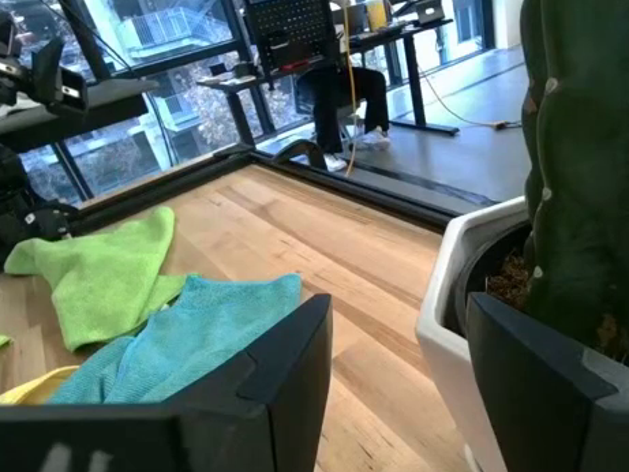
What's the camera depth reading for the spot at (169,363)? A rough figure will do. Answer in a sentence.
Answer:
It's 358 millimetres away.
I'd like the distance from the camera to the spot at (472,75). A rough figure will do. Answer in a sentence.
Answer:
That's 4499 millimetres.
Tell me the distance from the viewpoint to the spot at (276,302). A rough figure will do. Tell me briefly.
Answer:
400 millimetres, roughly.
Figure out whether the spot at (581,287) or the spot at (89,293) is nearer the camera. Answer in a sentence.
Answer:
The spot at (581,287) is nearer.
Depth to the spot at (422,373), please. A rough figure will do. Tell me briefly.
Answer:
Close to 296 millimetres.
